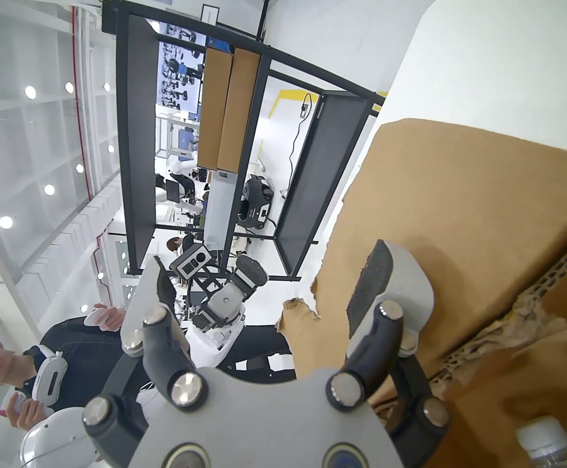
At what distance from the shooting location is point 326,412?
0.205 feet

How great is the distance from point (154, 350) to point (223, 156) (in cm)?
60.9

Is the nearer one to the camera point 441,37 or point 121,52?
point 441,37

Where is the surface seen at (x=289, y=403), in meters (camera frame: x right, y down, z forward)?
(0.003, 0.048, 0.064)

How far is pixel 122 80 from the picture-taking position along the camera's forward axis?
0.450 m

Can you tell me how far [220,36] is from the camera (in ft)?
1.427

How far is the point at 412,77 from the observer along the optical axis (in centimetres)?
27.4

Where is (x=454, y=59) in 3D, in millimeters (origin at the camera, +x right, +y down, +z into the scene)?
(205, -214, 220)

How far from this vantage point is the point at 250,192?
215.1cm

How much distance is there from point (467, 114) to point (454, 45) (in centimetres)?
9.6

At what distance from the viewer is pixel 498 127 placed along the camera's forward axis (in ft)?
0.608

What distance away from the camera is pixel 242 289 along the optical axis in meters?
0.358

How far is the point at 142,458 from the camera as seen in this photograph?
0.183 ft

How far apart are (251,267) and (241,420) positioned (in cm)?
28.8

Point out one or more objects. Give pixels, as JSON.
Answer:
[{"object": "cardboard", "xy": [452, 213]}]

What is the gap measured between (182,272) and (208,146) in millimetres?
398

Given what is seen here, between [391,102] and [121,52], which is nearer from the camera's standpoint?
[391,102]

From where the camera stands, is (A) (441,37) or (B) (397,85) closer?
(A) (441,37)
